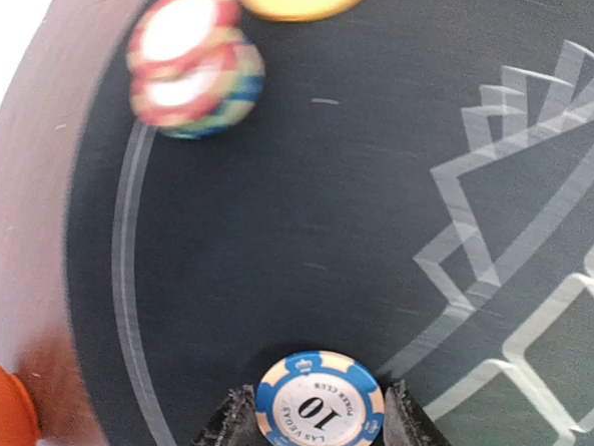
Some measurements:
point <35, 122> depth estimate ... 0.169 meters
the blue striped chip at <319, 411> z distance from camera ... 0.089 meters
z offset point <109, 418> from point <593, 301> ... 0.061 meters
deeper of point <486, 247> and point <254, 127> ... point <254, 127>
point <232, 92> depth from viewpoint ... 0.099 meters
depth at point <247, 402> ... 0.087 meters
